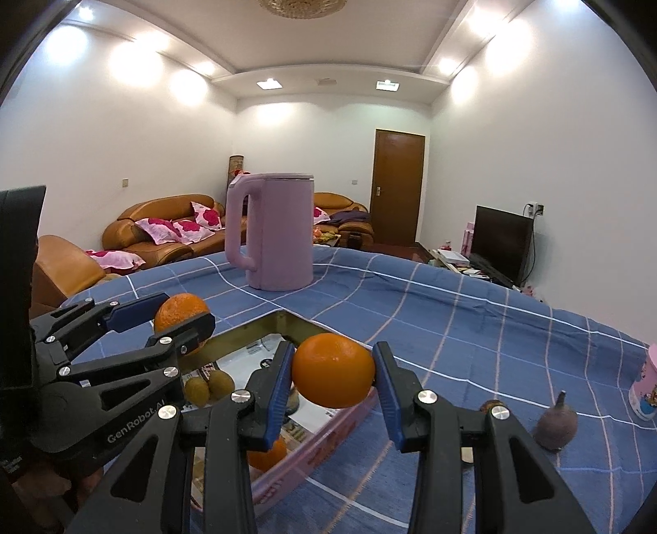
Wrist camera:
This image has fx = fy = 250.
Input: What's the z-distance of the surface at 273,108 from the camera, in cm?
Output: Depth: 373.8 cm.
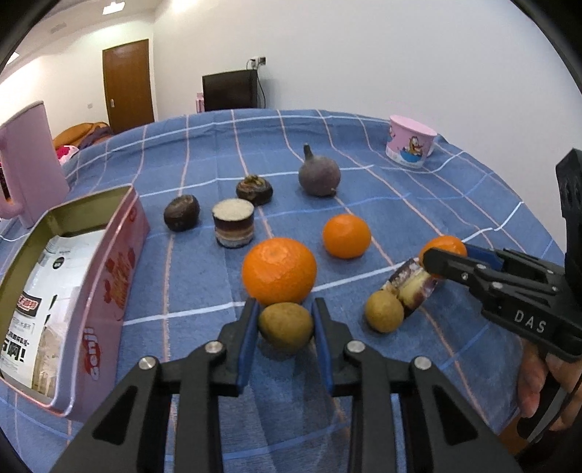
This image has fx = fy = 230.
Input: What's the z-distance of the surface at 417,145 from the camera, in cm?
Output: Depth: 34.8 cm.
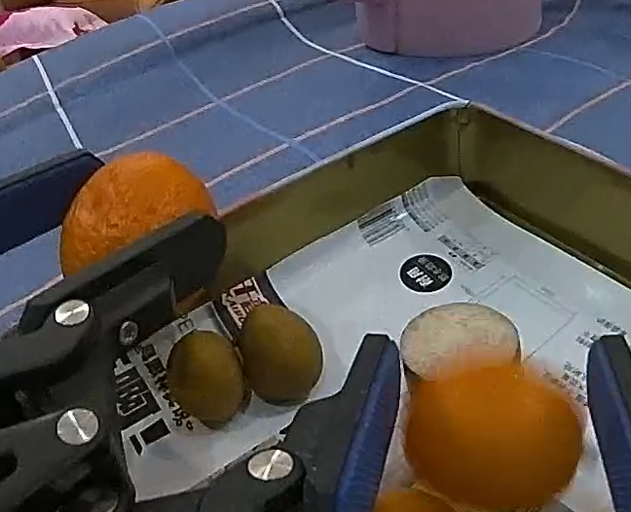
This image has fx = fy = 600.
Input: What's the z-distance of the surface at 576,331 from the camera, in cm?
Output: Depth: 18.3 cm.
